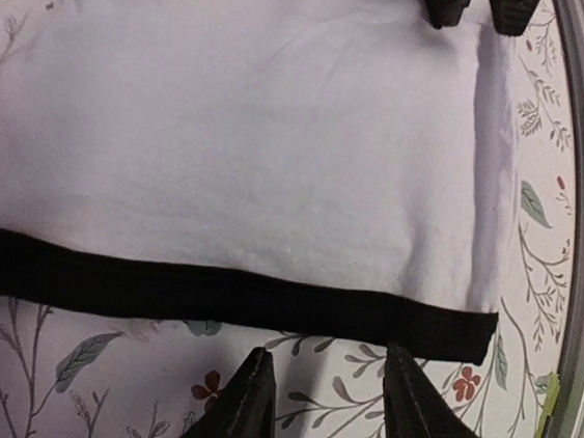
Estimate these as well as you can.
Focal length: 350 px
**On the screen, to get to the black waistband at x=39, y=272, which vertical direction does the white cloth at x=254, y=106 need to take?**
Down.

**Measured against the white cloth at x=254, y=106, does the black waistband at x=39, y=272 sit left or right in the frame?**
Left.

